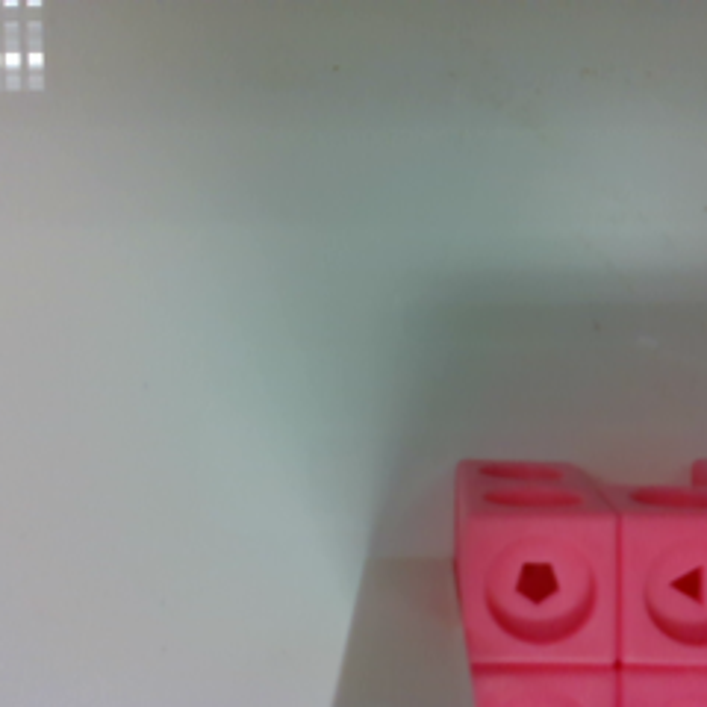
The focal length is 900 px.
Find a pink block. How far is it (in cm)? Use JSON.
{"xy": [696, 546], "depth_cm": 10.8}
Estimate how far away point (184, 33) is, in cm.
14.4
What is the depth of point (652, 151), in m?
0.145
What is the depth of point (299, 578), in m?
0.148
